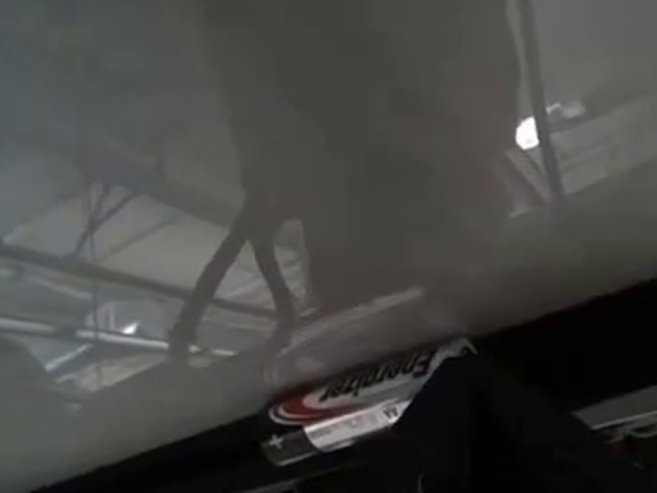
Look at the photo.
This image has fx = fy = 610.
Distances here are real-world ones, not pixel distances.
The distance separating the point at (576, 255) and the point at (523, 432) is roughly 0.03 metres.
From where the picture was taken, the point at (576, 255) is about 0.09 metres away.
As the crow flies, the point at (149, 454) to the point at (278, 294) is 0.10 metres.
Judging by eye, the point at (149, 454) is 0.17 metres from the camera.
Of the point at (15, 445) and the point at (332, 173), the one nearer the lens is the point at (332, 173).
